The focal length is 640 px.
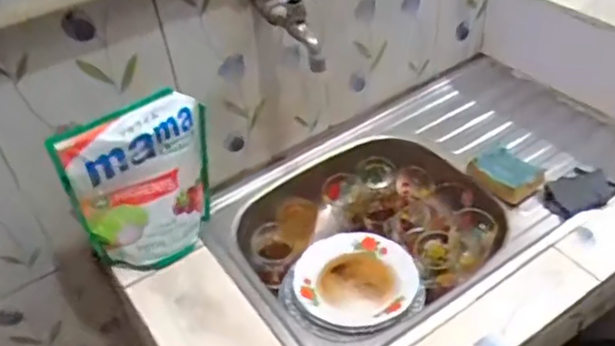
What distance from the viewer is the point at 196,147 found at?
0.857 metres

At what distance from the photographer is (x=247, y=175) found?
40.92 inches

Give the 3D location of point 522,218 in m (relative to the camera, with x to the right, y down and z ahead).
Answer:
(0.318, 0.067, 0.939)

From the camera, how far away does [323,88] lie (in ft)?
3.450

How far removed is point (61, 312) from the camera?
1007 millimetres

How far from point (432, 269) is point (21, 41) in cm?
62.7

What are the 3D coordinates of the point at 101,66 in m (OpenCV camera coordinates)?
(-0.264, -0.137, 0.817)

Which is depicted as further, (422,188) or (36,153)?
(422,188)

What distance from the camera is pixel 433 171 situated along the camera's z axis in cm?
105.8

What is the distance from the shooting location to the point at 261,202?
3.276 feet

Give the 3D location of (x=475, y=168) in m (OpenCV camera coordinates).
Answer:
(0.249, -0.006, 0.944)

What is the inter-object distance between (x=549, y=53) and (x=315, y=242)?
519 mm

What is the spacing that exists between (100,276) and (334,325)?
1.296ft

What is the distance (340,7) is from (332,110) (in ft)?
0.614

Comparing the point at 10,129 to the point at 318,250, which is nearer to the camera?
the point at 10,129

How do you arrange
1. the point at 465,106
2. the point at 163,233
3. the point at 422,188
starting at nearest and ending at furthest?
1. the point at 163,233
2. the point at 422,188
3. the point at 465,106

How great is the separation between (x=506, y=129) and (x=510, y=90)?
0.492 ft

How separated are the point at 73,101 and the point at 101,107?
0.127ft

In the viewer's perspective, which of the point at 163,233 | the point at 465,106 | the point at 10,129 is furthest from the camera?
the point at 465,106

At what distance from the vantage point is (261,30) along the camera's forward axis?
87.0cm

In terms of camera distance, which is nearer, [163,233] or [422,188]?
[163,233]

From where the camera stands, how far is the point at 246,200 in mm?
993

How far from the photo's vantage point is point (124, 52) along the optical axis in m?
0.831
